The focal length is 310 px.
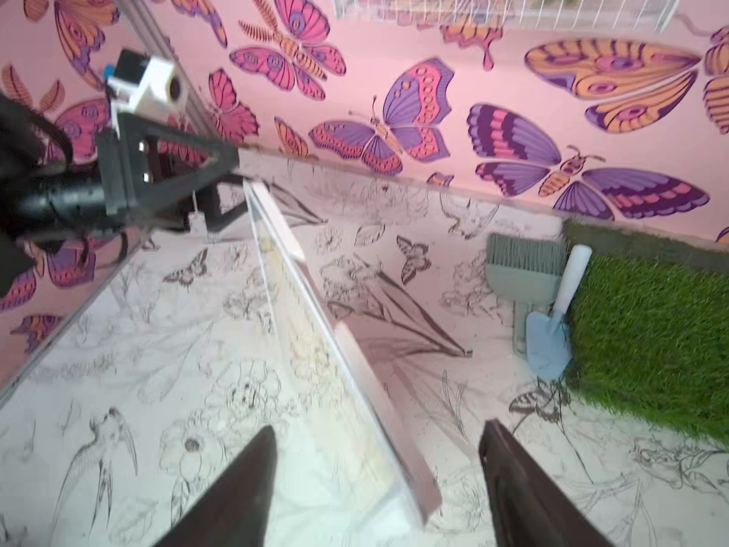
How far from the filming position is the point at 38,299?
0.59 m

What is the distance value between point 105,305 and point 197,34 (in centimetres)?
50.0

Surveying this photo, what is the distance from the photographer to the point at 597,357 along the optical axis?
14.82 inches

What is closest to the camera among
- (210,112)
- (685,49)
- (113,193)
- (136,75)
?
(113,193)

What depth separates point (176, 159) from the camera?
268 millimetres

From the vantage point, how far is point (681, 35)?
0.33 m

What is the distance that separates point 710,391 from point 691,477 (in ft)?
0.31

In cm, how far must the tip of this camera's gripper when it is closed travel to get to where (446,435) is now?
34.1

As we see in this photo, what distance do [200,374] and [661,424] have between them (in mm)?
614

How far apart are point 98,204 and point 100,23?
53.8cm

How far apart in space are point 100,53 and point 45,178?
495mm

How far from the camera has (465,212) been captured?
56.1 cm

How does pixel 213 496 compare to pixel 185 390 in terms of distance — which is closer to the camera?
pixel 213 496

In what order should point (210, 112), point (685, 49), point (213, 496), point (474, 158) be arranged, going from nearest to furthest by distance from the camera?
point (213, 496), point (685, 49), point (474, 158), point (210, 112)

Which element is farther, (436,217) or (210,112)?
(210,112)

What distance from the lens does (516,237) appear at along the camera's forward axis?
0.52m

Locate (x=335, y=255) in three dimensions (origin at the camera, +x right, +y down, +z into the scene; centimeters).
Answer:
(-5.1, -3.2, 55.6)

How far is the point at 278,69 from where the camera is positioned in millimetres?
581

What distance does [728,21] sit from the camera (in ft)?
1.00

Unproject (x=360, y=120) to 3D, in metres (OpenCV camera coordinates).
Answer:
(-0.006, -0.276, 0.589)

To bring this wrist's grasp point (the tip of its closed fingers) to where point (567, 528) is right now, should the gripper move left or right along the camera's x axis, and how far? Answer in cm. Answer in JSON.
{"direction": "right", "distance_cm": 3.4}

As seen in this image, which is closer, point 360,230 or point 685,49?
point 685,49

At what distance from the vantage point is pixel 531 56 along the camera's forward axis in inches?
15.69

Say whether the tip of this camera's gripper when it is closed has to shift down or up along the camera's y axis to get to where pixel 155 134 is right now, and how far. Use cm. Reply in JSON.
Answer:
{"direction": "up", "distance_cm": 14.7}

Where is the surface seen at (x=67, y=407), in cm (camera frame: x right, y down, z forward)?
(-44.6, 18.8, 49.2)

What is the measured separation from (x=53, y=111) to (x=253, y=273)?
1.347 ft

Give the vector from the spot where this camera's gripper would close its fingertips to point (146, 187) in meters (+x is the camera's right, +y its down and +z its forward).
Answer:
(-0.166, -0.108, 0.139)
